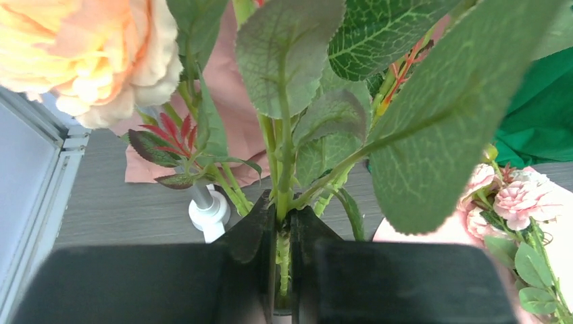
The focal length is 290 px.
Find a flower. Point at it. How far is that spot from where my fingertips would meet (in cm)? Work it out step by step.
Where the fingertips would meet: pixel (281, 198), depth ≈ 14.9 cm
Flower: pixel (528, 199), depth ≈ 35.7 cm
Forward = object depth − fingertip depth = 35.7 − 14.9 = 20.8 cm
Right of the fingertips ≈ 30.2 cm
Down from the fingertips ≈ 2.6 cm
Distance = √(forward² + right² + down²) = √(20.8² + 30.2² + 2.6²) = 36.8 cm
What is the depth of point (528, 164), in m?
0.436
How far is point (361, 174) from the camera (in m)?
0.479
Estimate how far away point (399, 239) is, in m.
0.424
